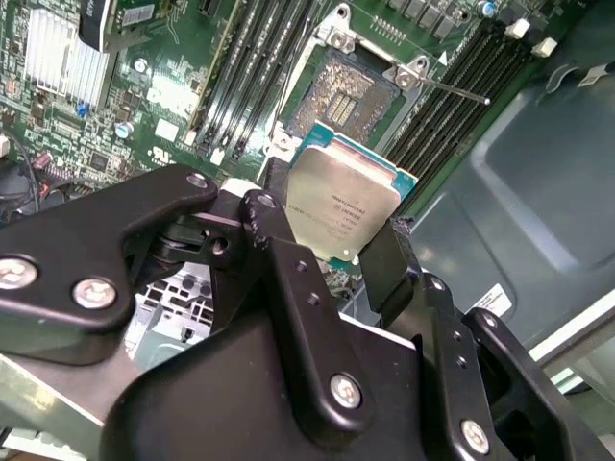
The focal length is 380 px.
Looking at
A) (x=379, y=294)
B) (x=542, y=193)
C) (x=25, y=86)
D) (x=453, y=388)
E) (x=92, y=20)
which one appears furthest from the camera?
(x=25, y=86)

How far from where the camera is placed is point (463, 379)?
0.080 m

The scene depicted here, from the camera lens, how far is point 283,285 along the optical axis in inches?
3.05

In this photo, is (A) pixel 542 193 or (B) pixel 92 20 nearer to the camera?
(B) pixel 92 20

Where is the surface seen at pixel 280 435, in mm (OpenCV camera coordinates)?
(-4, 31, 57)

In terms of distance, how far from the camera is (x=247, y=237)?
3.98 inches

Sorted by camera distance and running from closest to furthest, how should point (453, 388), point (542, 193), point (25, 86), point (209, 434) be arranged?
point (209, 434) < point (453, 388) < point (542, 193) < point (25, 86)

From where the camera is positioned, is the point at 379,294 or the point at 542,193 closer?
the point at 379,294

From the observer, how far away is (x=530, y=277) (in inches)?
6.84

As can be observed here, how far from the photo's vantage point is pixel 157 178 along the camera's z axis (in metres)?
0.095

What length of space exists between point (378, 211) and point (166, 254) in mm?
81

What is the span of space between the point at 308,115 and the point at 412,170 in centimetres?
8.2

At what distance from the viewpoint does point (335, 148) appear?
13.7 cm

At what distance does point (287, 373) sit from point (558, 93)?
228mm

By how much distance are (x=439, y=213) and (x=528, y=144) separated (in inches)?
2.75

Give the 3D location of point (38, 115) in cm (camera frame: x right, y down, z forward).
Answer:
(-17.5, -7.4, 24.7)

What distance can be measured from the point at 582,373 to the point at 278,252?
14.76 inches

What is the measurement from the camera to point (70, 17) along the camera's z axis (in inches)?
8.49

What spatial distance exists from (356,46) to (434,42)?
4.6 cm

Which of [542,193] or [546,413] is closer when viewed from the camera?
[546,413]

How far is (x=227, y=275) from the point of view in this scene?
108 mm

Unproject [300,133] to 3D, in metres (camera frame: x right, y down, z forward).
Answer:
(-0.004, -0.062, 0.250)

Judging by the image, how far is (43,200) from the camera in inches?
10.78
